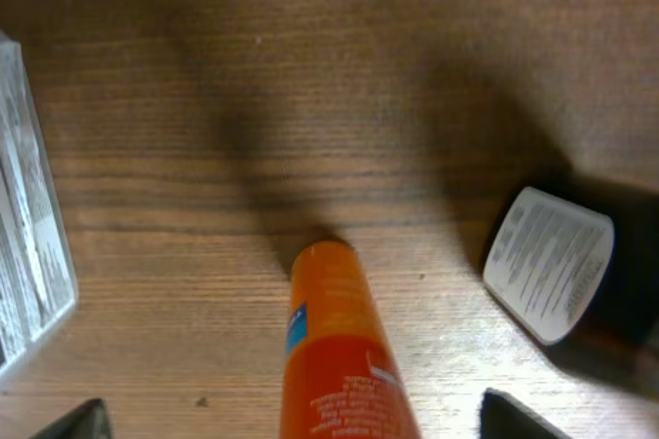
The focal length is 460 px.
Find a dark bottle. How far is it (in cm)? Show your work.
Pixel: (572, 278)
Opposite edges: (579, 372), (641, 190)
Apparent span = √((641 − 579)² + (372 − 190)²) = 192 px
Real span ≈ 5.2 cm
Depth = focal length × real span ÷ apparent span = 460 × 5.2 ÷ 192 = 12.5 cm
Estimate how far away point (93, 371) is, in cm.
20.1
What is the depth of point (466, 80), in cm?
15.6
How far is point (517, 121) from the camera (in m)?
0.159
